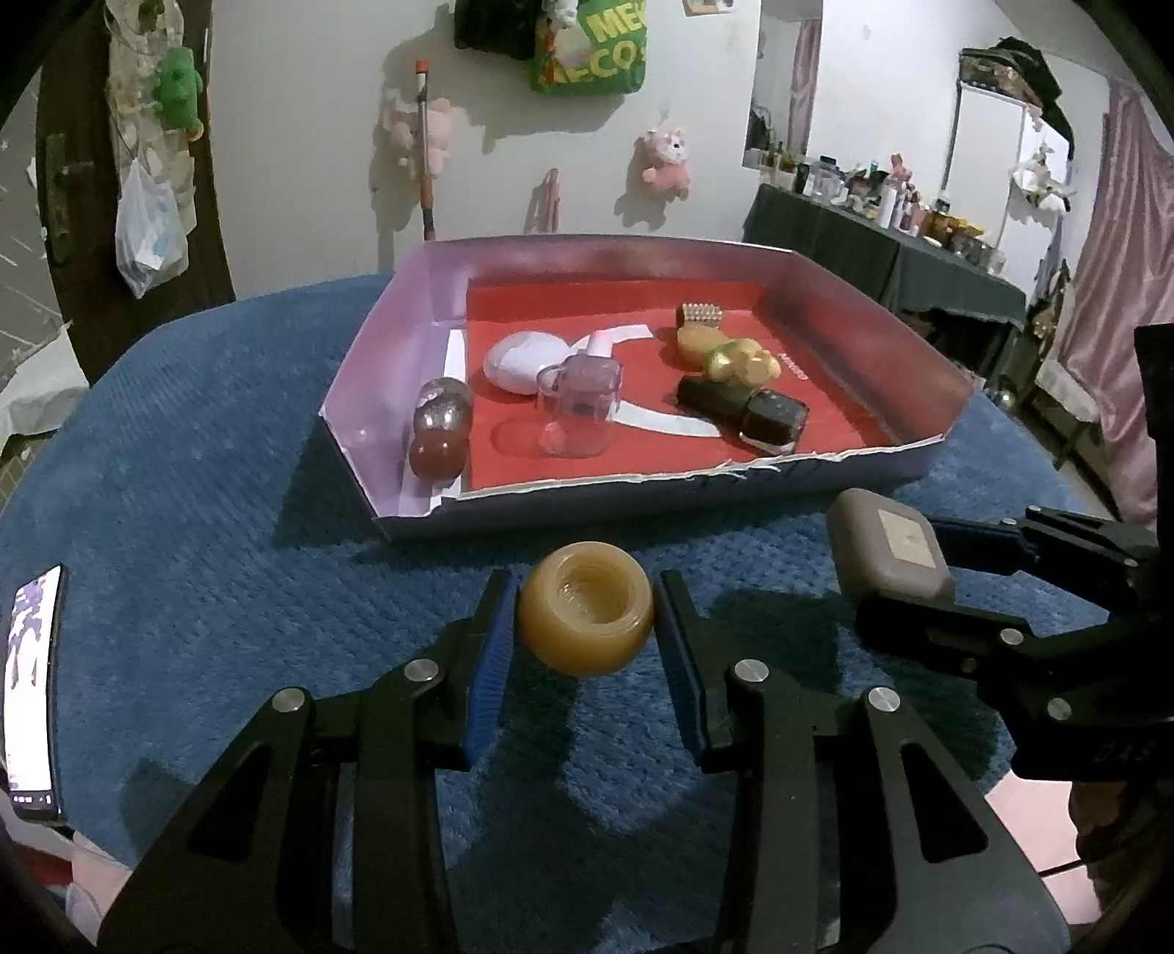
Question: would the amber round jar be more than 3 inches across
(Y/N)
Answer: N

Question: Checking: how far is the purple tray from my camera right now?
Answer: 7.0 inches

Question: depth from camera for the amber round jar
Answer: 4.3 inches

